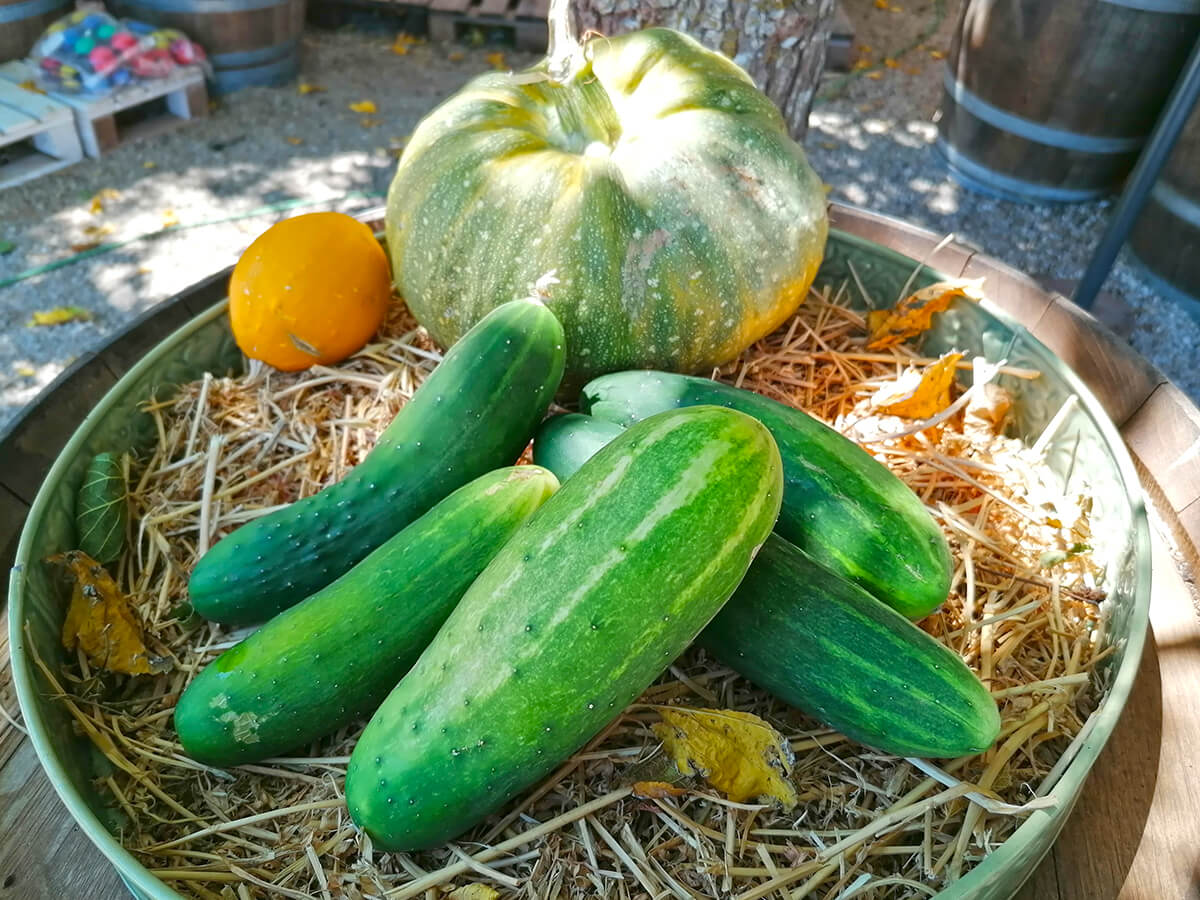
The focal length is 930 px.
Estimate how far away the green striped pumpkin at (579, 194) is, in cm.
56.8
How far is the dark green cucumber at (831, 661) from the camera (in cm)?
41.1
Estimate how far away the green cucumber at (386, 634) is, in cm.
42.0
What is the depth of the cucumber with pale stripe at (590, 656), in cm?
36.7
